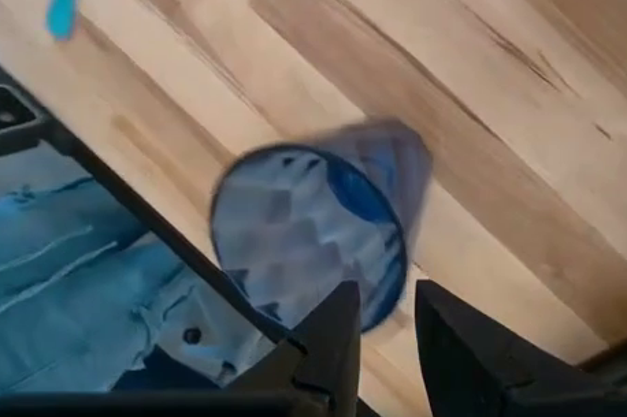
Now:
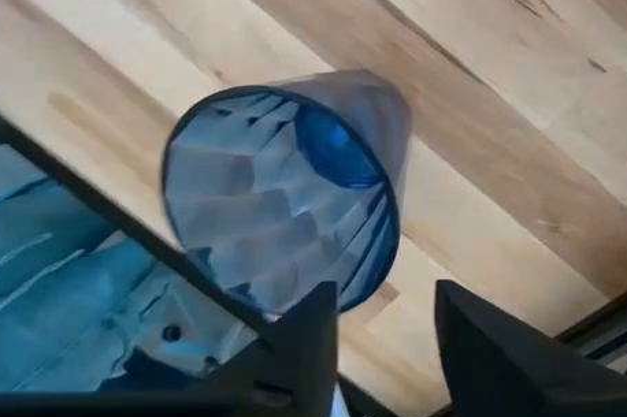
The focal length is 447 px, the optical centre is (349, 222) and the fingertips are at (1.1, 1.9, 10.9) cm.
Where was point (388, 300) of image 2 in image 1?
[399, 326]
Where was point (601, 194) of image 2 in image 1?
[604, 247]
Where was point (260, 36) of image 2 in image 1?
[301, 82]
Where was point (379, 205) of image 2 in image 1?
[393, 243]
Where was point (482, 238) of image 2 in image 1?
[490, 277]
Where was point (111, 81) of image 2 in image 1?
[166, 107]
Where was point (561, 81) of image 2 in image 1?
[570, 142]
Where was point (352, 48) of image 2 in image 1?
[381, 98]
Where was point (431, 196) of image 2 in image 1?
[445, 234]
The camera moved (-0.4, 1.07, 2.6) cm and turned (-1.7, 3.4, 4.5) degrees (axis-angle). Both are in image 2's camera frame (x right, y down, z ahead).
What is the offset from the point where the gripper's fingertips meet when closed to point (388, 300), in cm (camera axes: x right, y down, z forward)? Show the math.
Same point in image 1: (399, 326)
Lens distortion: small
Without the rotation = (399, 326) rotated by (1.7, -3.4, -4.5) degrees = (379, 308)
Parallax in x = 379 - 388 = -9 px, too small to triangulate
Depth: about 30.5 cm
Right of the camera = (x - centre x) * depth / focal length = (388 - 349) * 30.5 / 447 = 2.7 cm
Down from the camera = (y - centre y) * depth / focal length = (300 - 222) * 30.5 / 447 = 5.3 cm
Offset = (right, down, depth) - fingertips = (2.7, 5.3, 30.5) - (1.1, 1.9, 10.9) = (1.6, 3.4, 19.6) cm
Between the fingers? no
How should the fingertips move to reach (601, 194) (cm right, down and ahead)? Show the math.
Same point in image 1: (604, 247)
Lens distortion: small
Without the rotation = (604, 247) rotated by (1.7, -3.4, -4.5) degrees = (570, 215)
Parallax in x = 570 - 601 = -31 px
Pixels from centre = 570 - 349 = 221 px
Depth = (focal length * move right - pixels from centre * move ahead) / parallax = (447 * (-0.4) - 221 * 2.6) / (-31) = (-178.8 - 574.6) / (-31) = -753.4 / (-31) = 24.3 cm
Right of the camera: about 13.9 cm
Down from the camera: about -1.5 cm
Offset = (right, down, depth) - fingertips = (13.9, -1.5, 24.3) - (1.1, 1.9, 10.9) = (12.8, -3.4, 13.4) cm
Between the fingers? no
